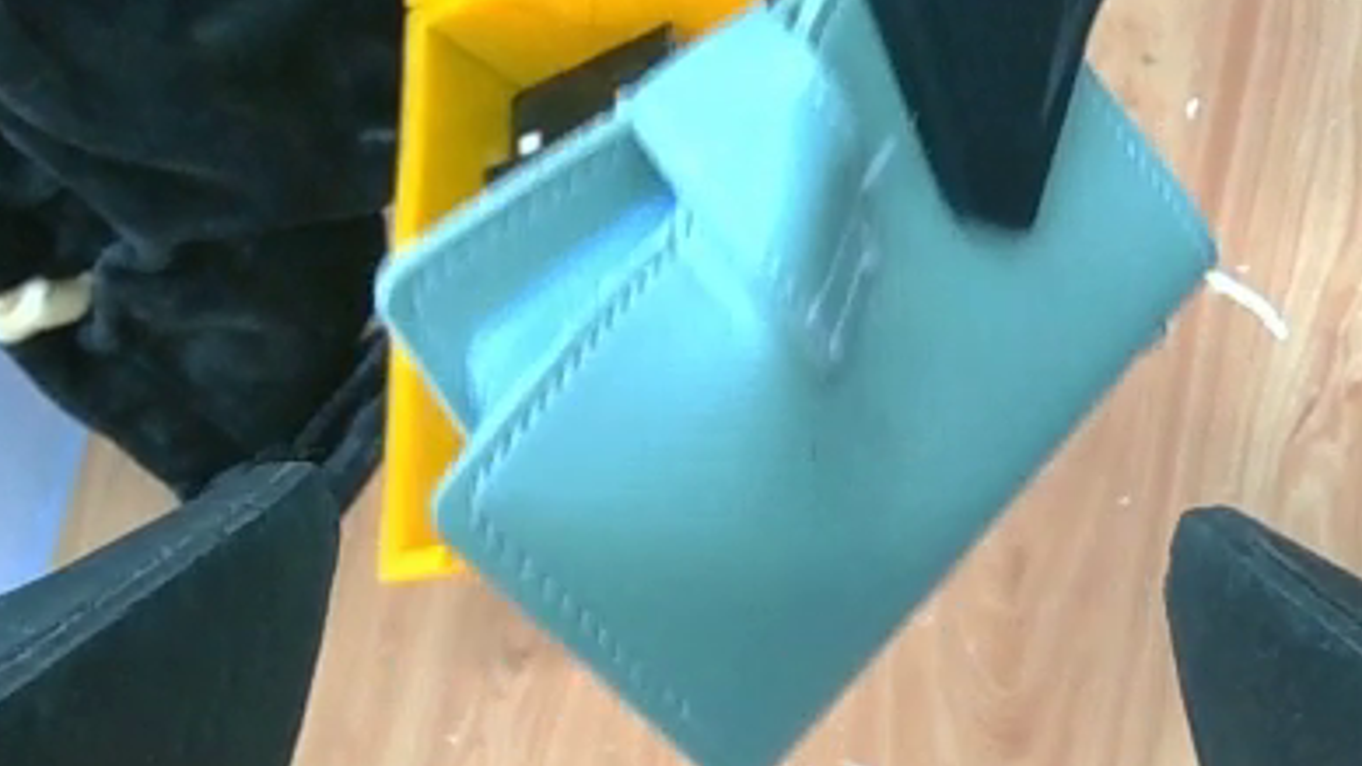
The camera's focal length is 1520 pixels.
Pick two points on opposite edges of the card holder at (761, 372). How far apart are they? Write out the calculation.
Physical size ≈ 7.1 cm
Edge pixels: (575, 137), (997, 511)
Apparent size = √((997 − 575)² + (511 − 137)²) = 564 px
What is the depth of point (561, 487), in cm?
16.1
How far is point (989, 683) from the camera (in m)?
0.48
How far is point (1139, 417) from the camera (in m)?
0.48
